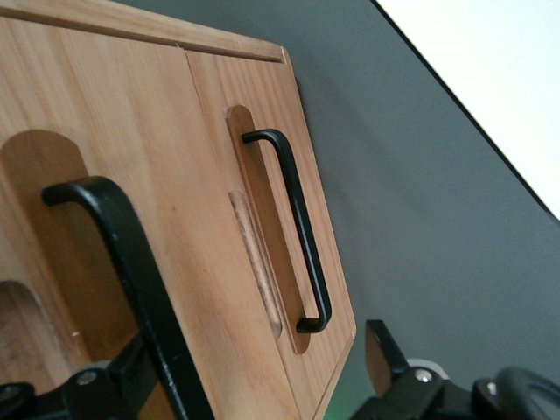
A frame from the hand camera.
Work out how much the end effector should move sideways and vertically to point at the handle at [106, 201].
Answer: left by 5.0 centimeters, up by 6.1 centimeters
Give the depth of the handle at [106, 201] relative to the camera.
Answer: 11.2 centimeters
